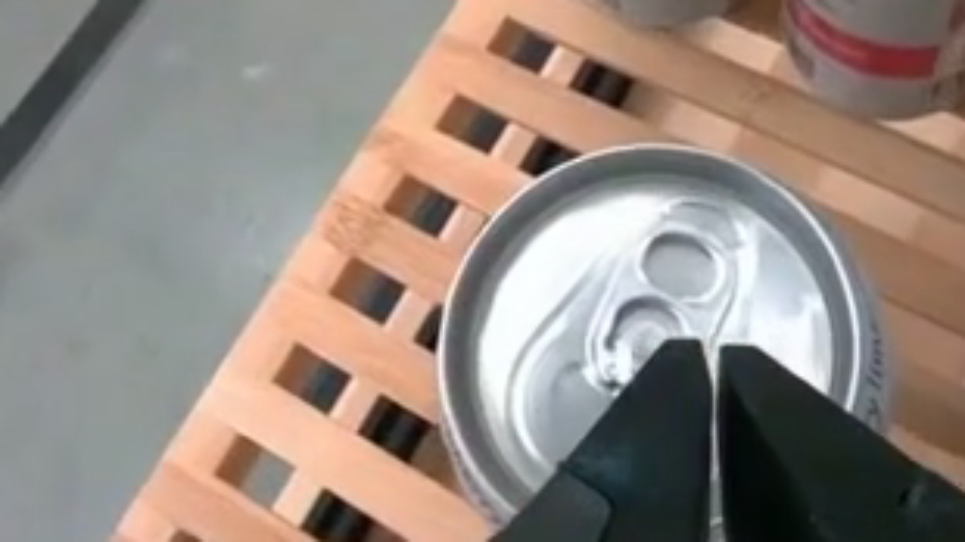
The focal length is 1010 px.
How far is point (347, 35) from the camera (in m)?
1.48
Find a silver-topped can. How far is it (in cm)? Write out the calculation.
Location: (561, 313)
Edges: (438, 366), (847, 259)
Span in the image = sqrt((847 - 438)^2 + (366 - 259)^2) = 423 px
Actual span ≈ 5.6 cm
Depth = focal length * actual span / span in the image = 1010 * 5.6 / 423 = 13.4 cm
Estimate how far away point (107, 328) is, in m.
1.38
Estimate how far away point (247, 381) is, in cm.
26.5
